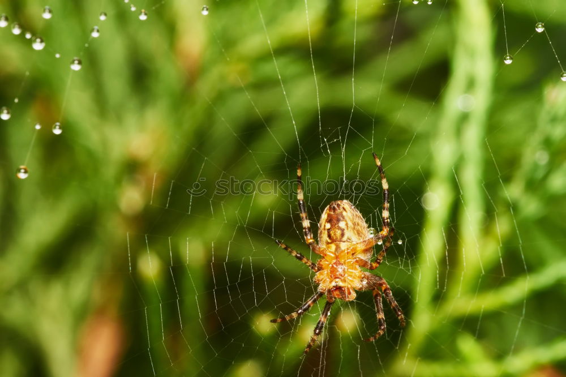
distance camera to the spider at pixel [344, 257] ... 93 millimetres
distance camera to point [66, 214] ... 76 millimetres
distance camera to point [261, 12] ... 79 millimetres
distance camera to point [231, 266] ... 80 millimetres
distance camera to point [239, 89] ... 81 millimetres
